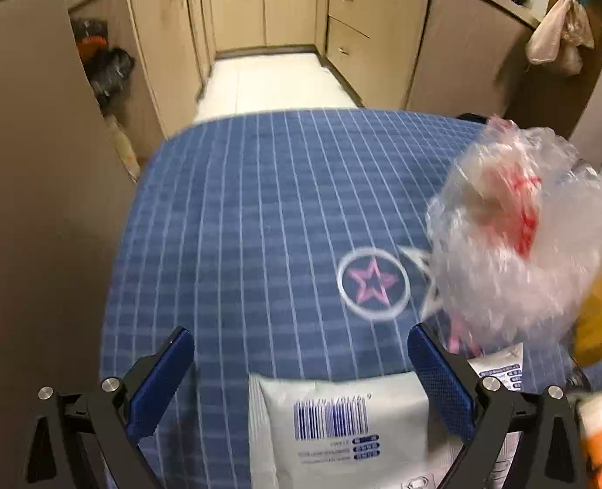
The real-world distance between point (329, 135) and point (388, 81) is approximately 85.8 centimeters.
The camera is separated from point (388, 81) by 83.4 centimeters.
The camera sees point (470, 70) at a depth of 63.0 centimeters.
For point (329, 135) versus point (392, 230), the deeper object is point (329, 135).
